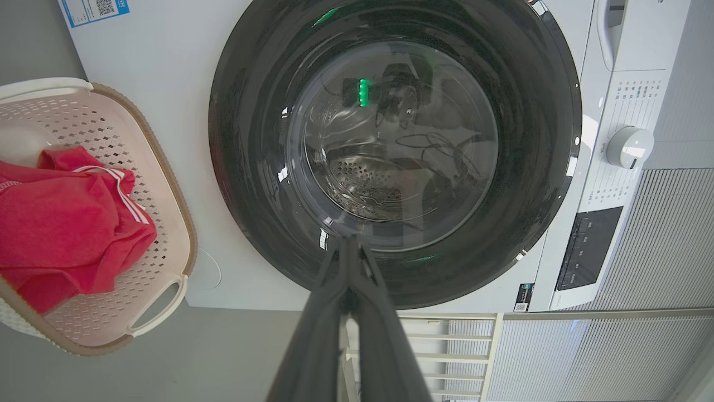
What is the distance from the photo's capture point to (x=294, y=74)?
0.324 metres

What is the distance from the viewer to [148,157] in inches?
14.26

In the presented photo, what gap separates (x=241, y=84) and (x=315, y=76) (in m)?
0.088

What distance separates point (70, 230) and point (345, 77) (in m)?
0.331

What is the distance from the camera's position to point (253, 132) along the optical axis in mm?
341

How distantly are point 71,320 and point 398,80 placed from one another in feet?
1.633

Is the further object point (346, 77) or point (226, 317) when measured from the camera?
point (226, 317)

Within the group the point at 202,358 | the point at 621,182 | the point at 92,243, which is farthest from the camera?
the point at 202,358

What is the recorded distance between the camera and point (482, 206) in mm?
364

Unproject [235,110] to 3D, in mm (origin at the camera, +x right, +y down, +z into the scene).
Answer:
(-146, -101, 327)

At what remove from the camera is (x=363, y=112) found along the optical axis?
35.8cm

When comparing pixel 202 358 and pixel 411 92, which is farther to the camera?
pixel 202 358

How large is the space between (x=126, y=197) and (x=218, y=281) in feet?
0.716

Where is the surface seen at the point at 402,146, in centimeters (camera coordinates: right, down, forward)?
(6.3, -6.4, 36.9)

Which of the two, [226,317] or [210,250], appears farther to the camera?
[226,317]

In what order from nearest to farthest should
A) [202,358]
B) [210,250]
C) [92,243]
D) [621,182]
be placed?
[92,243]
[621,182]
[210,250]
[202,358]

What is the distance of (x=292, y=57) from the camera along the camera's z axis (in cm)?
31.0

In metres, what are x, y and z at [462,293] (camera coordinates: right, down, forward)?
(0.155, 0.146, 0.393)

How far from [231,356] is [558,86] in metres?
0.856

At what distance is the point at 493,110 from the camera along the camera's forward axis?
0.320 m

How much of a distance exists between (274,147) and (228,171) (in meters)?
0.069

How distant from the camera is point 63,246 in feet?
0.814

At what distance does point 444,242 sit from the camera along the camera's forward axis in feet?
1.277
